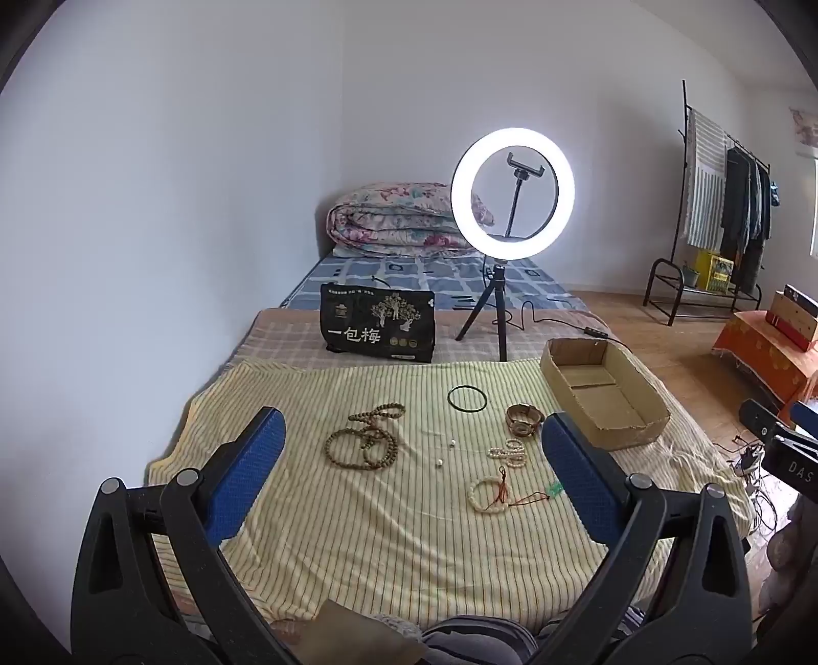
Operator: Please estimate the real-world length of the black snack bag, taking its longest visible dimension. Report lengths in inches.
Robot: About 9 in
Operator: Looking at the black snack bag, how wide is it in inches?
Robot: About 5 in
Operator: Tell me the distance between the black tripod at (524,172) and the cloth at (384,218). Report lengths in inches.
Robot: About 36 in
